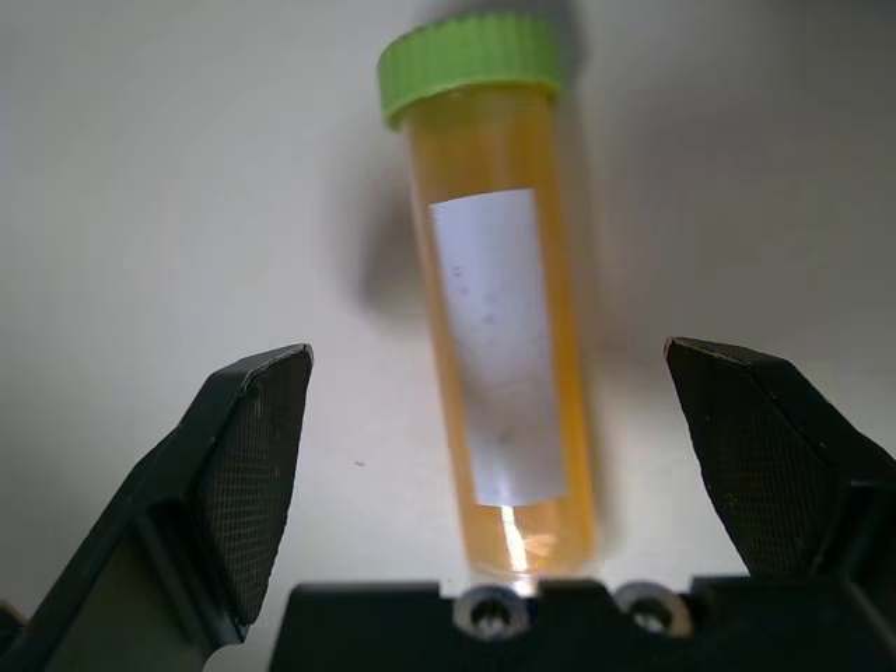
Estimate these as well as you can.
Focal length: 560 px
Question: Using the camera axes x right, y down, z forward, what are the x, y, z coordinates of the white label in inches?
Answer: 0.3, -0.7, 3.8

Question: Give me the signed offset of the yellow-liquid test tube from the camera along each of the axes x right, y down, z forward, in inches.
Answer: 0.2, -1.6, 3.6

